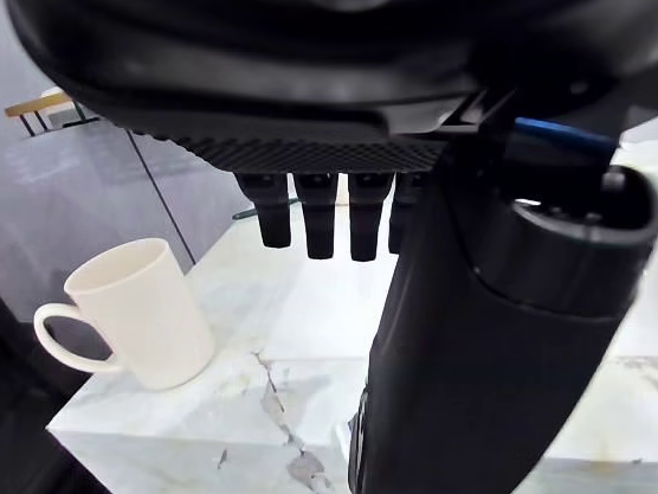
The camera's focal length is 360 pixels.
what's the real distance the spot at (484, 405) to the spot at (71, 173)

92.9 cm

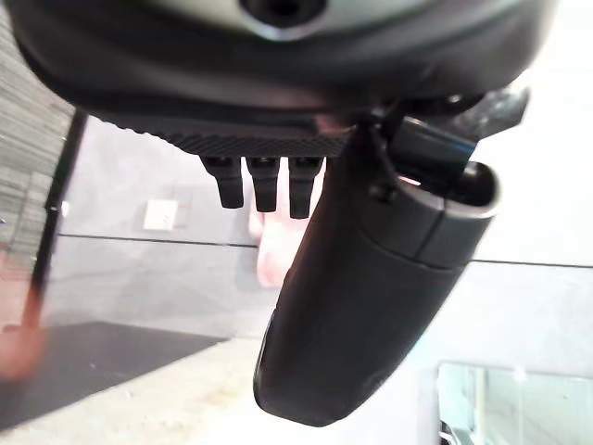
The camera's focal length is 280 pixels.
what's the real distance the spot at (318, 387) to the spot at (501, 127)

7.5 cm

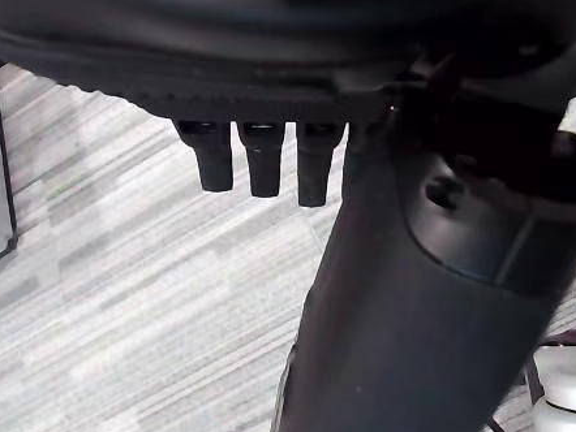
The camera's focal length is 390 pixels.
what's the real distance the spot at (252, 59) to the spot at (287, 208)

67.8 cm

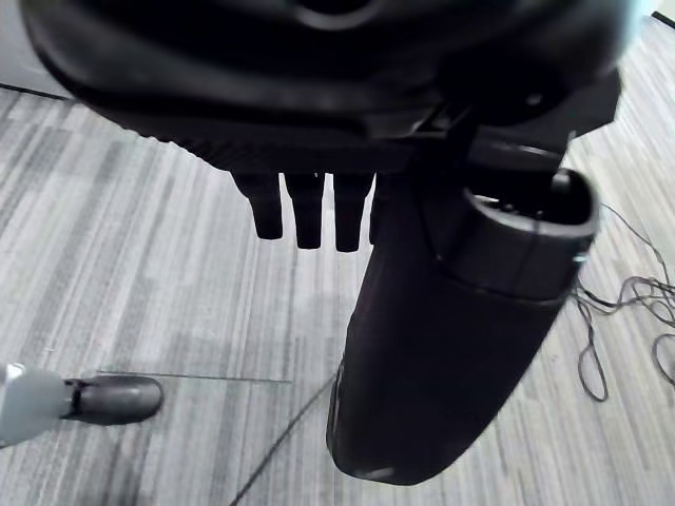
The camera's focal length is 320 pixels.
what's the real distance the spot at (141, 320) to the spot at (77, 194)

33.8 cm

